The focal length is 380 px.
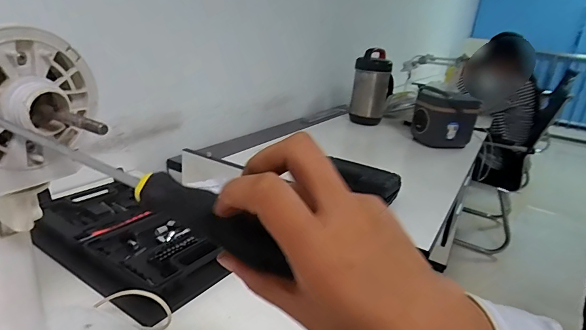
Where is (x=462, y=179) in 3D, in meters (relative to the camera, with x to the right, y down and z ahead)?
(0.660, 0.057, 1.479)

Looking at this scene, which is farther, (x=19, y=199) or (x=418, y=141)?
(x=418, y=141)

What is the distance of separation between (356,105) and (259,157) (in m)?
1.460

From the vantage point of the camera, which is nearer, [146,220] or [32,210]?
[32,210]

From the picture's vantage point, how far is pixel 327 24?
1.433 metres

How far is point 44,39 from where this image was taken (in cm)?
25.5

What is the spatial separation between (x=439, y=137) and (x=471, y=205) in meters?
1.333

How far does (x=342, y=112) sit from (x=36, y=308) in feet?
4.757

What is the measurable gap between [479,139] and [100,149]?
1368 mm

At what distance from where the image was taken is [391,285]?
16.7 cm

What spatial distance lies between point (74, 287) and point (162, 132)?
0.554 metres

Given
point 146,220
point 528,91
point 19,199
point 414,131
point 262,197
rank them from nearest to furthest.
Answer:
point 262,197, point 19,199, point 146,220, point 414,131, point 528,91

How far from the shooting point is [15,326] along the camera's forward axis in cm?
33.5

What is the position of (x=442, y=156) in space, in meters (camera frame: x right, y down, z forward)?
(0.568, -0.034, 1.439)

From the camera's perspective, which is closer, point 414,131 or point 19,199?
point 19,199

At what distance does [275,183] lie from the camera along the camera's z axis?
152 millimetres

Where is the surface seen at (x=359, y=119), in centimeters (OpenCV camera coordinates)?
(28.5, -19.5, 162.4)

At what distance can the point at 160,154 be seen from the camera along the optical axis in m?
1.015

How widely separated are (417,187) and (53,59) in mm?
1532

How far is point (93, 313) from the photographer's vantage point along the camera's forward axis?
0.430 meters

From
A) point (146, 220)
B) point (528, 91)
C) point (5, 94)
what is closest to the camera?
point (5, 94)

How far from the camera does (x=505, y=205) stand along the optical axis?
7.453 ft

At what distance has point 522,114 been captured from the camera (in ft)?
6.468
